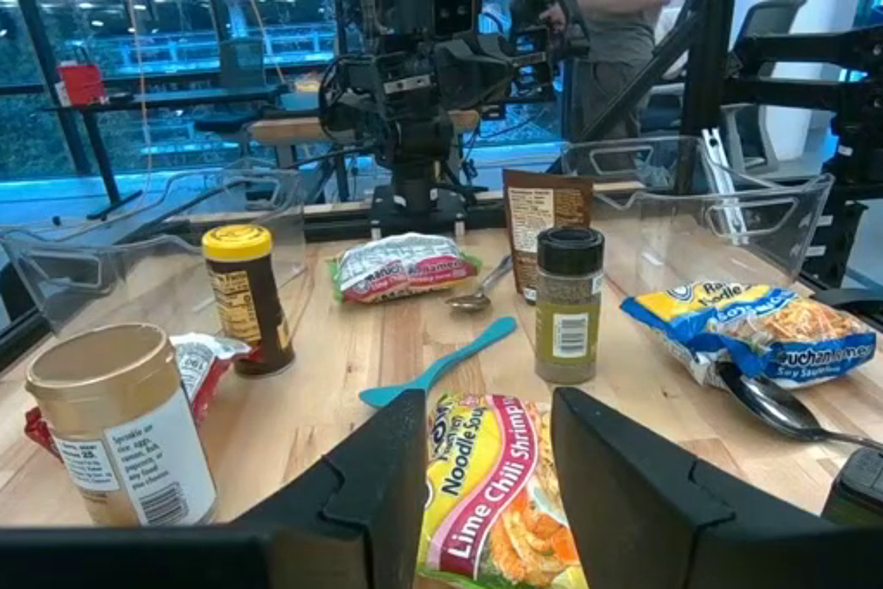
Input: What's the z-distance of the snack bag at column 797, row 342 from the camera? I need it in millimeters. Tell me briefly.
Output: 359 millimetres or so.
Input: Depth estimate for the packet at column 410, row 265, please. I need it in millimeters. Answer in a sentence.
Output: I'd say 538 millimetres.
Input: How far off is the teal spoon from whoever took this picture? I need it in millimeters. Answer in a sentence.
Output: It's 377 millimetres away.
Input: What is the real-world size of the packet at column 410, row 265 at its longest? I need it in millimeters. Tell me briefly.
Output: Maybe 128 millimetres.
